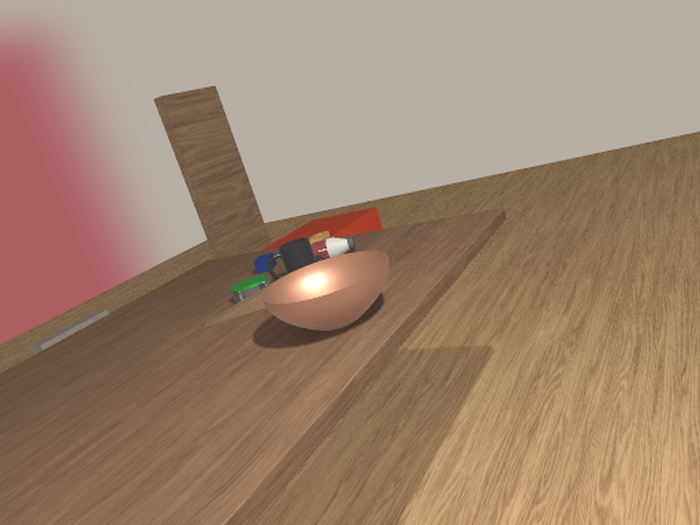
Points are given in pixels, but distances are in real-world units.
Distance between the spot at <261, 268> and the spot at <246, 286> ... 23.2 centimeters
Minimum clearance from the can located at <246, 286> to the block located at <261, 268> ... 15.0 centimeters
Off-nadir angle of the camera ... 76°
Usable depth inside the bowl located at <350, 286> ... 7.6 centimeters
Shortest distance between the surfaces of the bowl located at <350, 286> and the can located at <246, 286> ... 22.5 centimeters
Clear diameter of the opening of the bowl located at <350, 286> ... 21.8 centimeters
